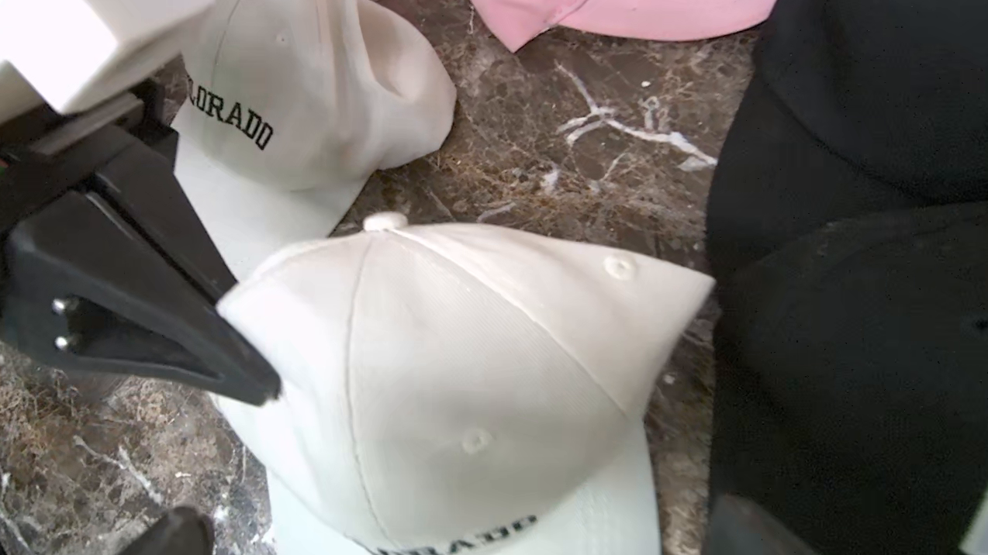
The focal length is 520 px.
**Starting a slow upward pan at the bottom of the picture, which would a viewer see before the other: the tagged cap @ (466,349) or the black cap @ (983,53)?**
the tagged cap

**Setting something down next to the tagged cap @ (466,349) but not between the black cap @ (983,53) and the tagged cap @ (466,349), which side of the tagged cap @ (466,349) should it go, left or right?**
left

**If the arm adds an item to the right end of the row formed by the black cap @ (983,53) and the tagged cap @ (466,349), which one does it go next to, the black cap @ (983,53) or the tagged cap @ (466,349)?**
the black cap

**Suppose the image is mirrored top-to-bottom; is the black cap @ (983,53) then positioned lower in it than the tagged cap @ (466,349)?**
yes

